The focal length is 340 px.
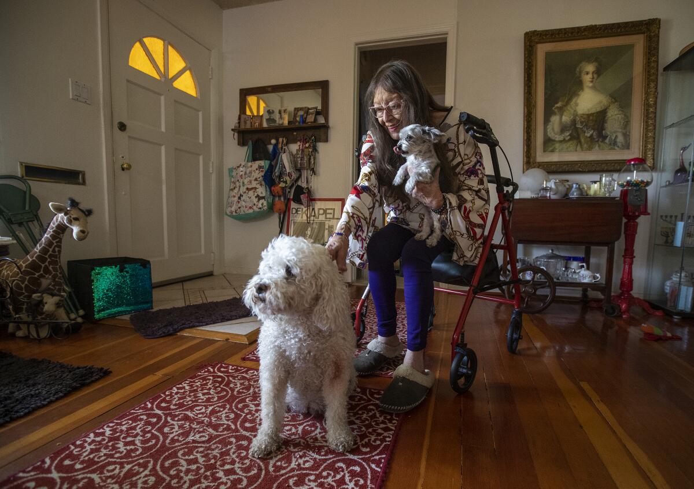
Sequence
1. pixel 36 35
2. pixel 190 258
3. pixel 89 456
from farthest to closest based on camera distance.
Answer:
pixel 190 258
pixel 36 35
pixel 89 456

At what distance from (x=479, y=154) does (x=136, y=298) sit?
2138 millimetres

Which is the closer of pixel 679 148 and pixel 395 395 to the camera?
pixel 395 395

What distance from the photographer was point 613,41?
2674 mm

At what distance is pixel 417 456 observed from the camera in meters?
0.90

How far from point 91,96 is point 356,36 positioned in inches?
88.6

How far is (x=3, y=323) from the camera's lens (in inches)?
67.9

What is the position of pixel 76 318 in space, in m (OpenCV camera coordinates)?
(-1.46, 0.40, 1.85)

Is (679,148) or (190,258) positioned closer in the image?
(679,148)

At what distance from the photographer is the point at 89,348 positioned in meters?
1.62

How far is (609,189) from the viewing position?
2547mm

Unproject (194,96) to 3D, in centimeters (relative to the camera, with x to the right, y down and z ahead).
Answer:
(-149, -145, 336)

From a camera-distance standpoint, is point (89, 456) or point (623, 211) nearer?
point (89, 456)

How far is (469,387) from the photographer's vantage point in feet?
4.12

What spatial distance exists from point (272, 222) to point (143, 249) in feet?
3.99

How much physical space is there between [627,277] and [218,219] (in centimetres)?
365

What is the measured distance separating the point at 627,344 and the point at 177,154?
3.59 metres

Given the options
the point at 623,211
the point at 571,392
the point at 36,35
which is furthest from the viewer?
the point at 623,211

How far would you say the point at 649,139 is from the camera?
262 centimetres

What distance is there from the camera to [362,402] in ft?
3.84

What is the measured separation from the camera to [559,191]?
2576 millimetres

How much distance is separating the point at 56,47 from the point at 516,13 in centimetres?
337

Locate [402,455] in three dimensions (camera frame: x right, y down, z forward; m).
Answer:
(0.15, 0.56, 0.91)
